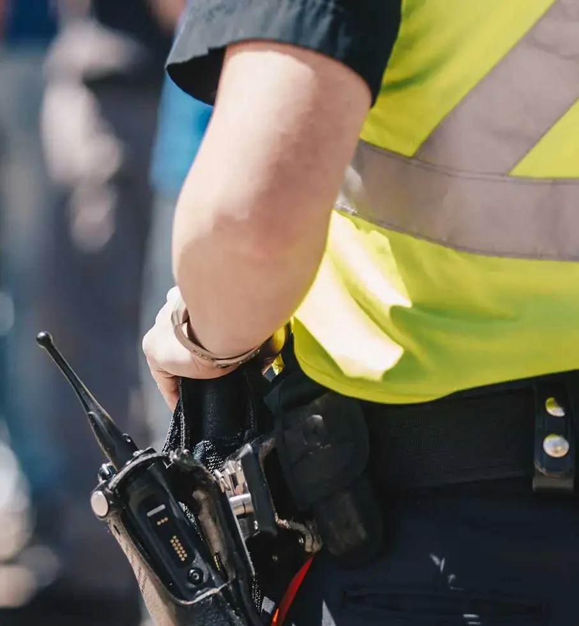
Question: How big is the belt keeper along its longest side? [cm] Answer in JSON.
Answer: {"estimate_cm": 7.0}

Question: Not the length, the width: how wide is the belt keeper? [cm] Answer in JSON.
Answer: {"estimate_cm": 2.5}

